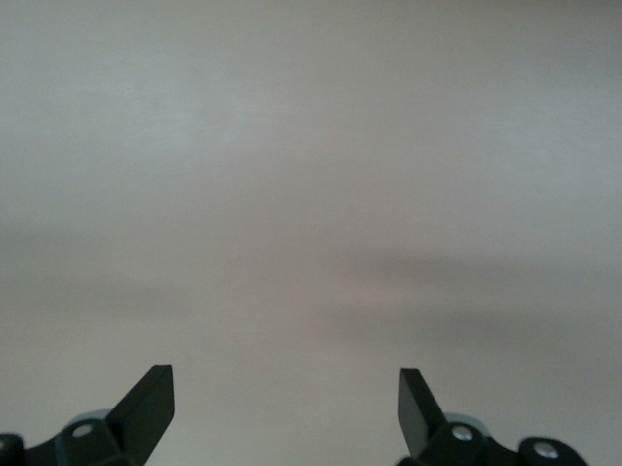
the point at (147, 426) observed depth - 0.126 meters
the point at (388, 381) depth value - 0.517 meters
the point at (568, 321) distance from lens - 0.498 meters
